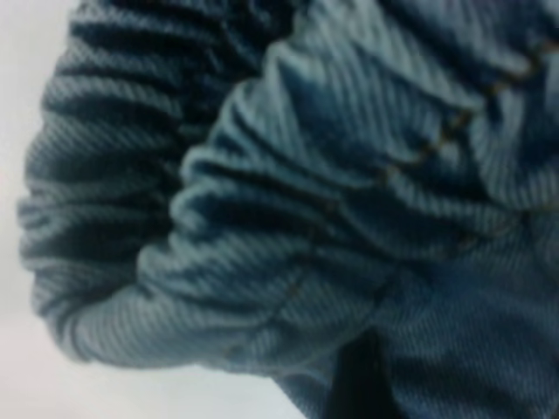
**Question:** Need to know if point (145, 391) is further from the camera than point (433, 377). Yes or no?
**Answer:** yes

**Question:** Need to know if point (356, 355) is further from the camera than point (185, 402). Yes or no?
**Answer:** no

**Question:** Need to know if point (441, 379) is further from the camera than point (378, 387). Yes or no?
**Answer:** yes

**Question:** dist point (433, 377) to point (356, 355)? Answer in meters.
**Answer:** About 0.029 m.

